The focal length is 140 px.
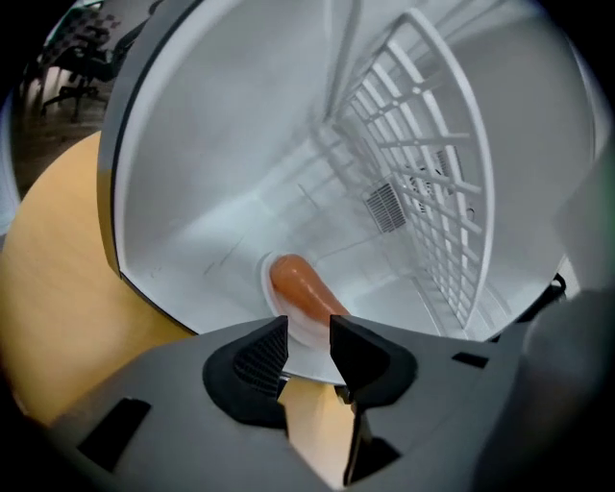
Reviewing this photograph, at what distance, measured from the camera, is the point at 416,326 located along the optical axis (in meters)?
0.219

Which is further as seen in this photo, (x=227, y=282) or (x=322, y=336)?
(x=322, y=336)

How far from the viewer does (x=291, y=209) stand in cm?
24.8

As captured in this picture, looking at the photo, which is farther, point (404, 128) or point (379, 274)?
point (379, 274)

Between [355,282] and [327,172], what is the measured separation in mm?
256

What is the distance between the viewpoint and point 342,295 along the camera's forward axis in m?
0.346

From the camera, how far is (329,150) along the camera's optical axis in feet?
0.631

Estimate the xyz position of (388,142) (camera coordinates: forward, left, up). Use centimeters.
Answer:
(13.2, -9.2, 11.8)

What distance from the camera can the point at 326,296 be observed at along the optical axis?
0.168 meters

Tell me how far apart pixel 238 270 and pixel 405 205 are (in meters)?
0.282

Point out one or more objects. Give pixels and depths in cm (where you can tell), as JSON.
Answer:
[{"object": "white wire shelf", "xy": [423, 192]}, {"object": "flat white round plate", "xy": [268, 288], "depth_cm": 15.1}]

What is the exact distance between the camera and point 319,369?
161mm

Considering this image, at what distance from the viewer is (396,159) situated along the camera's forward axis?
0.468 feet

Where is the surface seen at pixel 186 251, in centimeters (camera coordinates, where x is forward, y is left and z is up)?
(10.7, 10.8, -0.5)

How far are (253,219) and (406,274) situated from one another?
357 millimetres

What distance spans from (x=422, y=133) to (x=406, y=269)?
0.309 metres

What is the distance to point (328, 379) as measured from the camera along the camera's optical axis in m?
0.164

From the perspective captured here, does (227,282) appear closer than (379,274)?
Yes
